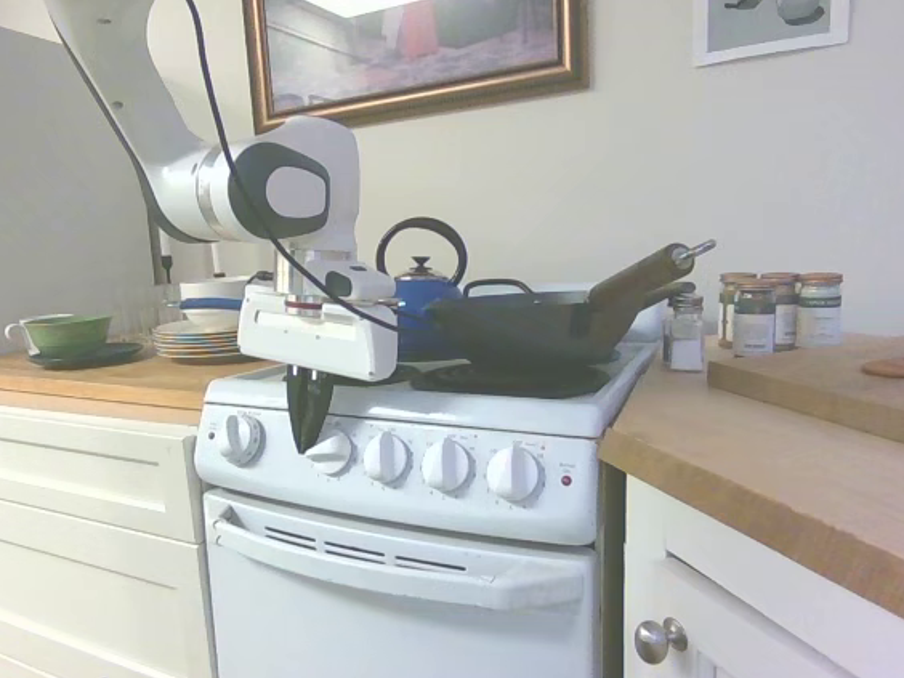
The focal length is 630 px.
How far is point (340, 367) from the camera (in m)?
0.641
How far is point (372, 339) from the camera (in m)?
0.612
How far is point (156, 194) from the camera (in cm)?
60.5
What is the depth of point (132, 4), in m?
0.470
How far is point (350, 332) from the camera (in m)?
0.634
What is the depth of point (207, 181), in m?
0.555
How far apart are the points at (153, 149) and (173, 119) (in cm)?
3.7
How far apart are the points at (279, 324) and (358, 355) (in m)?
0.112
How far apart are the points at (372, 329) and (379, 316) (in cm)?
1.8
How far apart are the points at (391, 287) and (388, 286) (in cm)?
0.5
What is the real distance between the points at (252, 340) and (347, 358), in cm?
13.5
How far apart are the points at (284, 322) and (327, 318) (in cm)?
6.1
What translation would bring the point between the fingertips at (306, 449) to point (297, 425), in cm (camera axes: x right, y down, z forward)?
-0.9, -2.8, -1.0
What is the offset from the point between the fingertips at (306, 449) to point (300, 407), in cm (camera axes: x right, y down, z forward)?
-0.5, -4.8, -1.5
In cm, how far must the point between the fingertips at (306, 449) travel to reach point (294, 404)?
5.3
